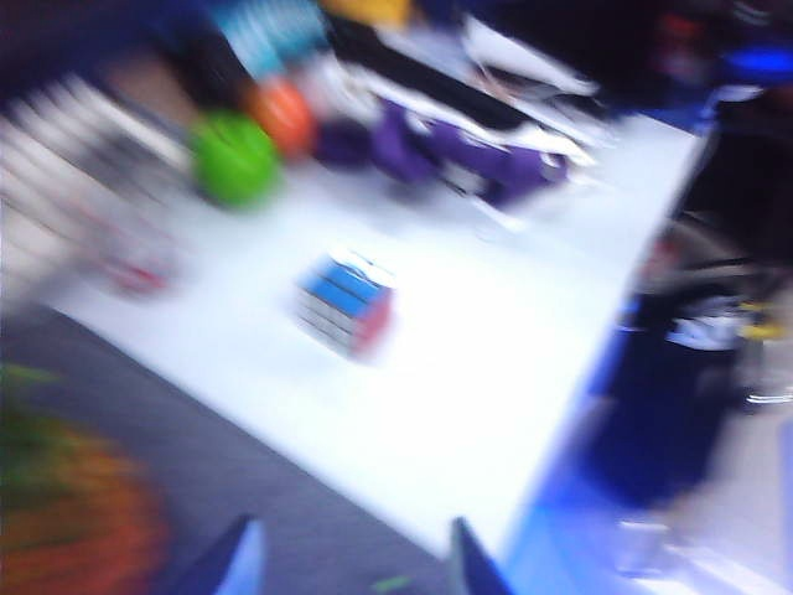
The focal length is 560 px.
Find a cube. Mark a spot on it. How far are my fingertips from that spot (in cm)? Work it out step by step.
Where the fingertips would meet: at (352, 524), depth ≈ 9.5 cm
Cube: at (345, 298), depth ≈ 43.1 cm
Forward = object depth − fingertip depth = 43.1 − 9.5 = 33.6 cm
Right of the fingertips ≈ -3.8 cm
Down from the fingertips ≈ -3.9 cm
Distance = √(forward² + right² + down²) = √(33.6² + (-3.8)² + (-3.9)²) = 34.0 cm
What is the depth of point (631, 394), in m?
1.05
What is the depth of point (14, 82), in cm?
53.8
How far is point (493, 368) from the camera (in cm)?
47.1
